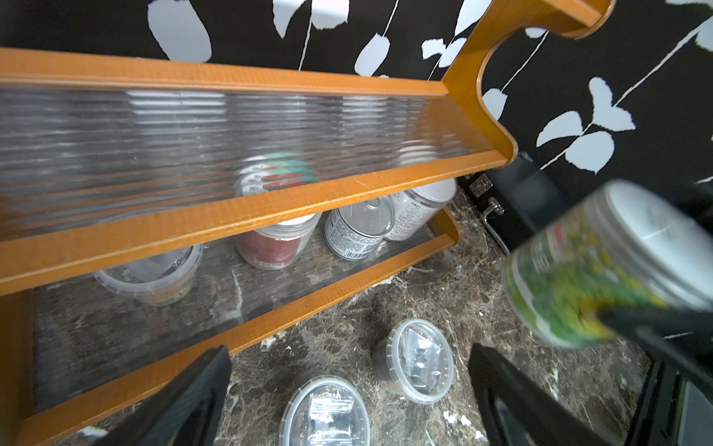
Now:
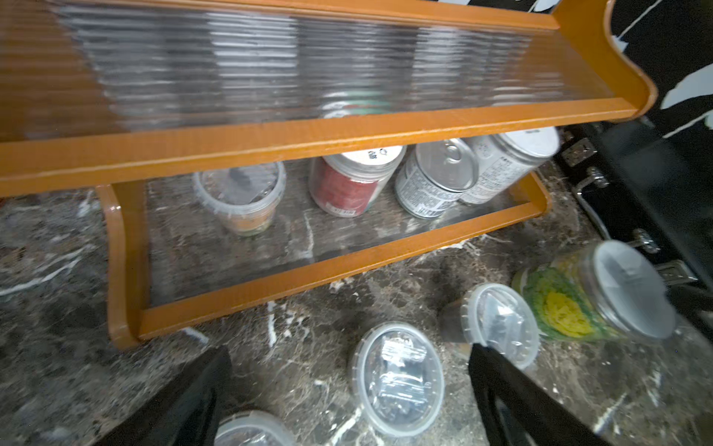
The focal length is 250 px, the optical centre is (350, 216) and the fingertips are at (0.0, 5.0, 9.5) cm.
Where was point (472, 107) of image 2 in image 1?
[375, 170]
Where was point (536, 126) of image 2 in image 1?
[428, 183]
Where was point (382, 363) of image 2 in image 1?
[310, 423]
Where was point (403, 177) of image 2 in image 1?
[330, 224]
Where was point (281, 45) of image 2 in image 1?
[200, 120]
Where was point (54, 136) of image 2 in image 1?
out of view
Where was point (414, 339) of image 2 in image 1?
[342, 390]
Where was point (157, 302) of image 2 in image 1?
[44, 404]
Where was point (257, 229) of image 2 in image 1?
[175, 297]
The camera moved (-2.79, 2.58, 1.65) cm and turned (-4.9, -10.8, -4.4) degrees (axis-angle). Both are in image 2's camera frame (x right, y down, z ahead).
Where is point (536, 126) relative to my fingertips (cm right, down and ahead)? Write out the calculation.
In image 1: (428, 183)
Lens distortion: small
With the camera's turn undone = (428, 183) rotated by (4.9, 10.8, 4.4) degrees = (489, 166)
Parallax in x = 489 - 536 = -47 px
Pixels from centre = 489 - 350 = 139 px
Depth = (focal length · move right - pixels from centre · move ahead) / parallax = (250 · (-2.79) - 139 · 1.65) / (-47) = (-697.5 - 229.35) / (-47) = -926.85 / (-47) = 19.7 cm
Right of the camera ≈ 14.8 cm
Down from the camera ≈ -6.7 cm
Offset = (right, down, depth) - fingertips = (14.8, -6.7, 19.7) - (0.0, 5.0, 9.5) = (14.8, -11.7, 10.2) cm
Between the fingers? no
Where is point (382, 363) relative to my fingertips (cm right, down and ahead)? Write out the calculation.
In image 1: (310, 423)
Lens distortion: small
With the camera's turn undone = (310, 423) rotated by (4.9, 10.8, 4.4) degrees = (345, 385)
Parallax in x = 345 - 382 = -37 px
Pixels from centre = 345 - 350 = -5 px
Depth = (focal length · move right - pixels from centre · move ahead) / parallax = (250 · (-2.79) - (-5) · 1.65) / (-37) = (-697.5 - (-8.25)) / (-37) = -689.25 / (-37) = 18.6 cm
Right of the camera ≈ 2.4 cm
Down from the camera ≈ 10.3 cm
Offset = (right, down, depth) - fingertips = (2.4, 10.3, 18.6) - (0.0, 5.0, 9.5) = (2.4, 5.3, 9.1) cm
Between the fingers? no
